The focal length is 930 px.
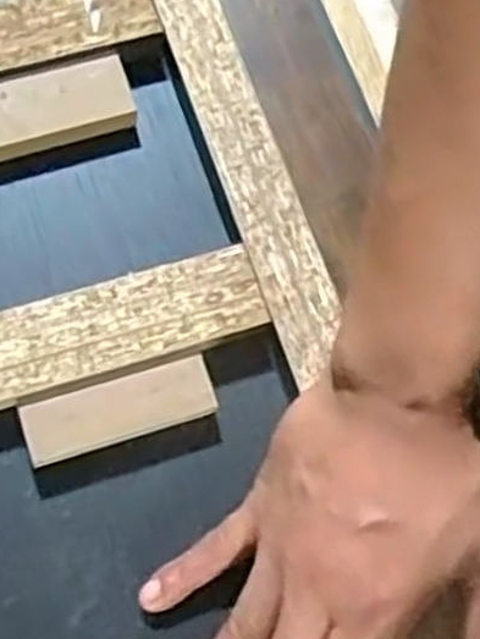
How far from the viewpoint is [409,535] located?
0.346m

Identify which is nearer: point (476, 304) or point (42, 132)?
point (476, 304)

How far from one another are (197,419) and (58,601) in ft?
0.304

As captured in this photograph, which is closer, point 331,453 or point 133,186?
point 331,453

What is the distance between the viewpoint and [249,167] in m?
0.420

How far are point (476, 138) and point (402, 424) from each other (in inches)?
4.16

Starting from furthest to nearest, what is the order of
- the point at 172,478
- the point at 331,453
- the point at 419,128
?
1. the point at 172,478
2. the point at 331,453
3. the point at 419,128

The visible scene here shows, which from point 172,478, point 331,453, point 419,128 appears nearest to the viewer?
point 419,128

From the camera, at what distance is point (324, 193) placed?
1.391 ft

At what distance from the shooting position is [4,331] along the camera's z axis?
0.382 m

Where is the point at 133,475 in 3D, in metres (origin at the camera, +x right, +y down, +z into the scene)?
(-0.045, 0.066, 0.399)

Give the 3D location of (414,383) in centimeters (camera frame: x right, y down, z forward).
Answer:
(6.0, 2.1, 34.2)

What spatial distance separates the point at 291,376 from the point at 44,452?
112mm

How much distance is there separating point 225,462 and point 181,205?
0.125 m

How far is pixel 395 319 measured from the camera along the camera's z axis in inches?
13.14

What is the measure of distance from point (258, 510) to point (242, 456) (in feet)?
0.122

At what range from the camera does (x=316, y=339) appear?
402 mm

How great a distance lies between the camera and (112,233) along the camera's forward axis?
1.438 feet

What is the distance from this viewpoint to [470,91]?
0.992ft

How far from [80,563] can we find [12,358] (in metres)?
0.088

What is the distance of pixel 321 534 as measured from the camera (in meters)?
0.350

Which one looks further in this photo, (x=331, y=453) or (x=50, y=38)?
(x=50, y=38)

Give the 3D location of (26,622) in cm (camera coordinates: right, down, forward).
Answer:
(-8.7, 12.2, 38.1)
